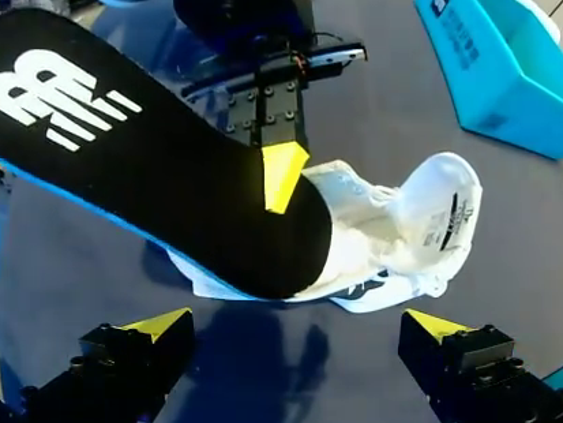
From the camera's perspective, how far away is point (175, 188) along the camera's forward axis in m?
0.103

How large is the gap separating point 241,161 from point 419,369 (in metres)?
0.119

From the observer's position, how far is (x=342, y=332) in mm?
264

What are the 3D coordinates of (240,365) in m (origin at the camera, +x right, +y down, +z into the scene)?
(-0.041, 0.147, 0.246)

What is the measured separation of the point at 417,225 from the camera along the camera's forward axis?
0.601ft

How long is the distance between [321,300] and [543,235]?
15.52 inches

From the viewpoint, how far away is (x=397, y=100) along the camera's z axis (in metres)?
0.358

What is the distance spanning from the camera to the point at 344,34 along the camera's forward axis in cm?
39.1

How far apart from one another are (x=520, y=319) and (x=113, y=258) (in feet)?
1.712

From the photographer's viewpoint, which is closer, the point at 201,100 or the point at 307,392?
the point at 307,392

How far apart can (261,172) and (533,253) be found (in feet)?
1.428

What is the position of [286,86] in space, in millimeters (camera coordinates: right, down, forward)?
(3, -75, 162)

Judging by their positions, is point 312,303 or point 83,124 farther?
point 312,303

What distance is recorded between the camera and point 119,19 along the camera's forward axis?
0.371 m

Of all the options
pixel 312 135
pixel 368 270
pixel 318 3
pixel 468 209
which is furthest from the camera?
pixel 318 3

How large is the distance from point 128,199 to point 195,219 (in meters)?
0.030

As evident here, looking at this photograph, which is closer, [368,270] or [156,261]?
[368,270]

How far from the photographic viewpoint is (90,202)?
76mm

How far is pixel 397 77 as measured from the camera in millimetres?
373

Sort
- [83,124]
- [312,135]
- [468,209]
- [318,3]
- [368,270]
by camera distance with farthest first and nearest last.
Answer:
[318,3], [312,135], [368,270], [468,209], [83,124]

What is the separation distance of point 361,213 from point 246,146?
108 millimetres

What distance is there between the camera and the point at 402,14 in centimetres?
43.8

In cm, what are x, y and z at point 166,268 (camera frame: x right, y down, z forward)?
(-11.5, 5.6, 26.7)
